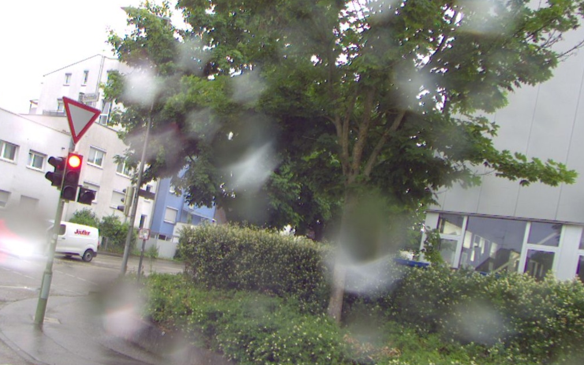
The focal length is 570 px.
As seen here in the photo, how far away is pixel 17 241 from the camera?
27159 millimetres

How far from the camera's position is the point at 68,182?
140 ft

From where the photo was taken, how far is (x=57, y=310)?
39.3 feet

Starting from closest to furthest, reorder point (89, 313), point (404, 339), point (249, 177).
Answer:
point (404, 339) → point (89, 313) → point (249, 177)

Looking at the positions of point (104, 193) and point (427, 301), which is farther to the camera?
point (104, 193)

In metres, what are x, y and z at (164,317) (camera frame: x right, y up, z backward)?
(-2.01, -2.04, -8.68)

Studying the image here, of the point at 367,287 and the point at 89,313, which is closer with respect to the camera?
the point at 367,287

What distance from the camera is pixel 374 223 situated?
84.0ft

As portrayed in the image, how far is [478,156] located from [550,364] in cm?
259

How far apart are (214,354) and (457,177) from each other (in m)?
4.26

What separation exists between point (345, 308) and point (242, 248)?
2299 millimetres

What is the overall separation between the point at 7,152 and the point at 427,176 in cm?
3743

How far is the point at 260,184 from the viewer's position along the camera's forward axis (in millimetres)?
15842

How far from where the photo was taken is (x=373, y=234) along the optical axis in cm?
2523

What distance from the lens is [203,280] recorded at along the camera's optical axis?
1095 centimetres

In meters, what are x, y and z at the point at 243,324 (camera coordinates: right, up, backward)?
(-0.64, -1.82, -7.49)

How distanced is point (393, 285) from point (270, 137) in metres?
2.92

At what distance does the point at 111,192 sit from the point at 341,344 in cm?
4239

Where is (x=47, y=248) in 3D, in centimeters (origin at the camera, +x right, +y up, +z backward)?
(-1175, -293, -2587)

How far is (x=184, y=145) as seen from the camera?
1625 cm

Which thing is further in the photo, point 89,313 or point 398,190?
point 89,313

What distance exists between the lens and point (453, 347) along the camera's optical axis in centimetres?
719

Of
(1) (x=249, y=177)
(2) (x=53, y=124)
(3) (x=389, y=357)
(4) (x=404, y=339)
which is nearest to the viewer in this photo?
(3) (x=389, y=357)
